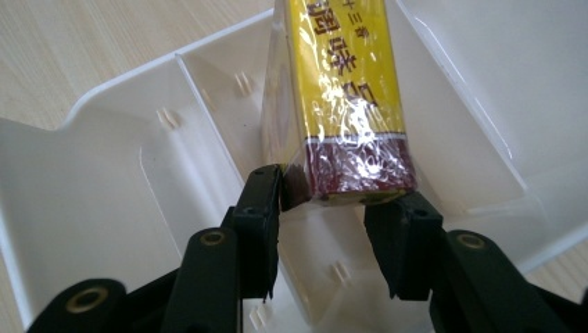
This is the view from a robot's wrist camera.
Query: The box at (104,194) or the packet at (347,90): which one is nearer the camera?
Result: the packet
Query: How long would a straight line from the box at (104,194) to point (351,188) be?
Result: about 13.3 cm
Query: Relative to the camera, is point (425,103) nearer than point (336,317)?
Result: no
Query: How far back from point (358,158) is point (63,68) along the optical axis?
Result: about 13.4 cm
Query: Estimate the distance from the camera to point (289,250).
Result: about 17.4 cm
Query: Depth reading at point (351,188)?
Result: about 6.4 cm
Query: Along the viewing direction, how far away is point (143,192)?
Result: about 18.2 cm
